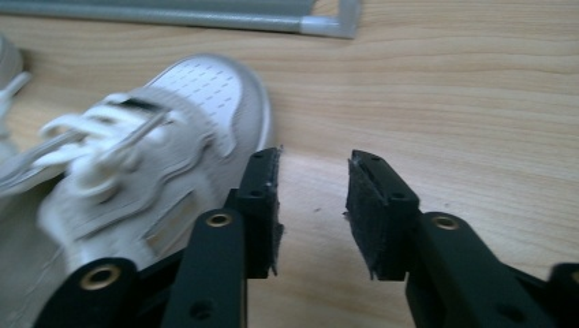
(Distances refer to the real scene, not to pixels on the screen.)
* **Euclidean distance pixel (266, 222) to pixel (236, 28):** 18 centimetres
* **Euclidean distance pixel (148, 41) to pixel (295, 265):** 19 centimetres
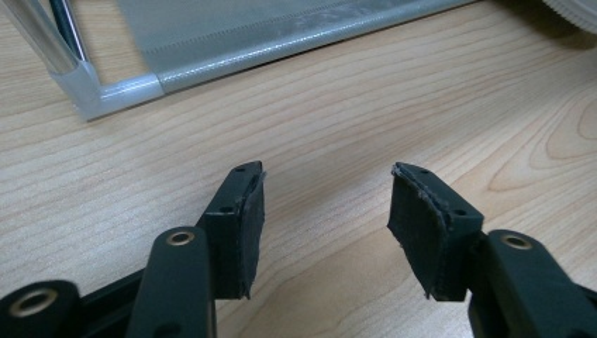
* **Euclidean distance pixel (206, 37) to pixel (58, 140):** 9 centimetres
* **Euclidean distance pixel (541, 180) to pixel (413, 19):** 12 centimetres
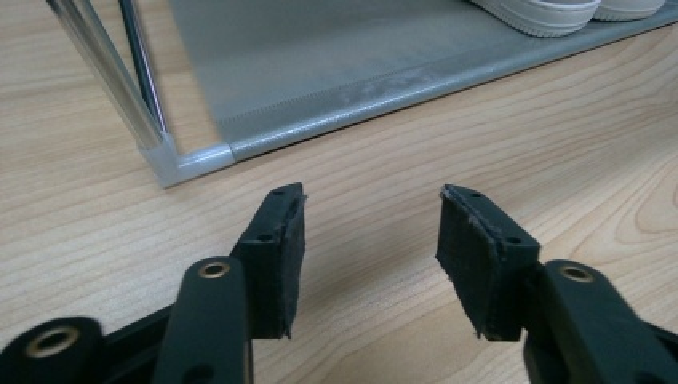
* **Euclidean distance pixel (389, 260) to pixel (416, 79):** 12 centimetres
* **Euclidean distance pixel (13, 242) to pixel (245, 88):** 13 centimetres
